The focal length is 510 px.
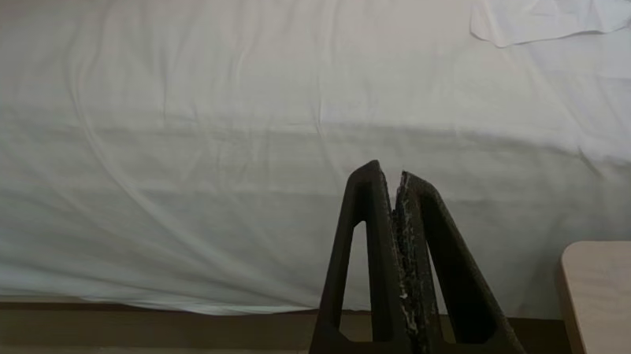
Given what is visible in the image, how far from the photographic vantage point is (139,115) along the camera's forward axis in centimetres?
38.7

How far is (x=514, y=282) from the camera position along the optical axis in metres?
0.434

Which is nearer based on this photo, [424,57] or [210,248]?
[424,57]

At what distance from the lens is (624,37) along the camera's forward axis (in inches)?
14.14

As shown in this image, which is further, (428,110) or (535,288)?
(535,288)

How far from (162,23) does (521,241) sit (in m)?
0.334

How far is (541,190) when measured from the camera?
362 millimetres

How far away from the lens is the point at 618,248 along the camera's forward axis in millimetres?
333

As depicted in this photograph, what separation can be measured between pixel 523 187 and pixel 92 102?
0.324 meters

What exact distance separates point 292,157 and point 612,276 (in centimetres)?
23.5

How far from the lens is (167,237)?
0.439m

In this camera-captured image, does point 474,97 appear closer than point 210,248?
Yes

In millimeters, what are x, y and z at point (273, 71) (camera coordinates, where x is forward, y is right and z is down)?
(382, -30, -77)

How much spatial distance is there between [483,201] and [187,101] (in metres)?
0.231

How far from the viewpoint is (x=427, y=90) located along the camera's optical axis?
0.360 meters

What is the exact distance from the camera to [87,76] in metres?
0.400

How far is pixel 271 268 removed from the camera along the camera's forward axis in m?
0.458

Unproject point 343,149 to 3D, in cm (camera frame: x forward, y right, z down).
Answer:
(36.9, 2.0, -1.9)

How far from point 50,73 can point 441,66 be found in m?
0.293

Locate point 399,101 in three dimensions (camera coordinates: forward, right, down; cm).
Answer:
(36.0, 5.9, -5.3)

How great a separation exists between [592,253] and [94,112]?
372 mm
